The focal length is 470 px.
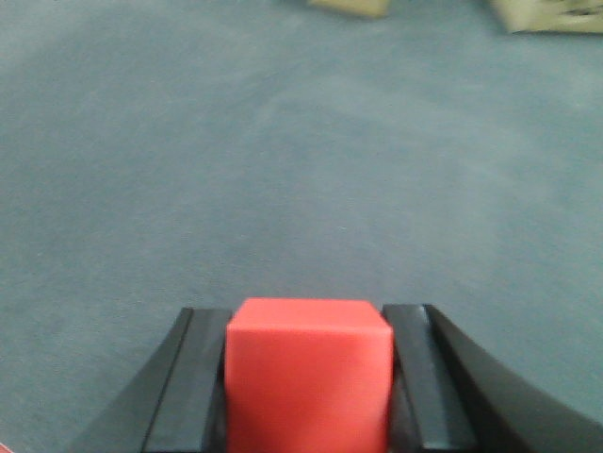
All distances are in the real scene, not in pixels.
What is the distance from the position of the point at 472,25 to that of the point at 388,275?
46.1 cm

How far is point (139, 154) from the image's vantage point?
0.470 meters

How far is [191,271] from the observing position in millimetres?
391

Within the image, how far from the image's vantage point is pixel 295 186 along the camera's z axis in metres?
0.461

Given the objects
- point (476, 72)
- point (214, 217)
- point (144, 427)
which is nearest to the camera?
point (144, 427)

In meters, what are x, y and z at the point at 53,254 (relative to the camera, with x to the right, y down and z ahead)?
(-0.207, 0.036, 0.391)

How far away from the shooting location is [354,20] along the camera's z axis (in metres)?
0.665

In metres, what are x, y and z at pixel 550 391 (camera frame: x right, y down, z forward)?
(0.185, 0.134, 0.350)

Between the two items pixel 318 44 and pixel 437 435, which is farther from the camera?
pixel 318 44

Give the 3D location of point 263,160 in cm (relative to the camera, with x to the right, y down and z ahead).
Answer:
(-4.0, -5.1, 47.9)

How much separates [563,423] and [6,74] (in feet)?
2.050

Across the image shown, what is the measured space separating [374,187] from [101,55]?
369 mm

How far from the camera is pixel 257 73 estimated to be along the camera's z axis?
571 mm

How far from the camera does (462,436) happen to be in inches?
2.94

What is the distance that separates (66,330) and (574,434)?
0.362 m

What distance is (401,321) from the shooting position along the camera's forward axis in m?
0.102

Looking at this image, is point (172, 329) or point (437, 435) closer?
point (437, 435)

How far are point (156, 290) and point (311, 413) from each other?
0.309m

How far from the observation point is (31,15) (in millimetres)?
610

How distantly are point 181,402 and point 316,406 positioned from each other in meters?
0.028

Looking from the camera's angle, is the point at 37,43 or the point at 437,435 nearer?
the point at 437,435

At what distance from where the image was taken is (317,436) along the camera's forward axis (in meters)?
0.093

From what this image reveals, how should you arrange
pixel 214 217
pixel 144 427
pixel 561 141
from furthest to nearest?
pixel 561 141
pixel 214 217
pixel 144 427
